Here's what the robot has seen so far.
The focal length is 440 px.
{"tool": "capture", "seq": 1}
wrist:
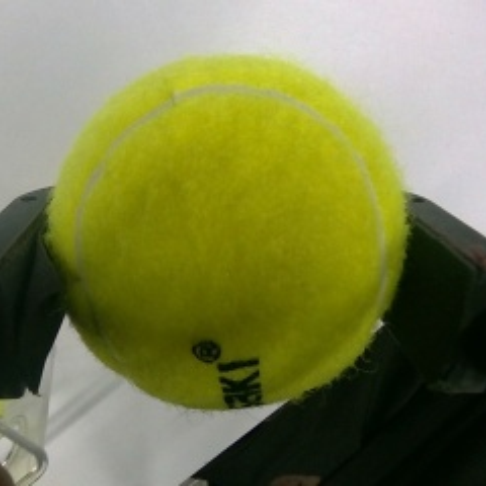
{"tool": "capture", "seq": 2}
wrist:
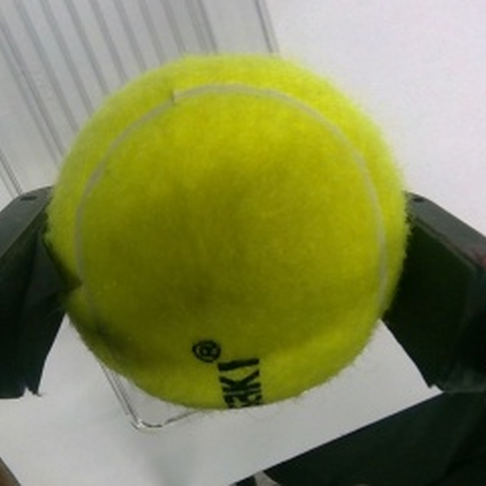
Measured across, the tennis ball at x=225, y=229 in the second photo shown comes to 2.5 inches.
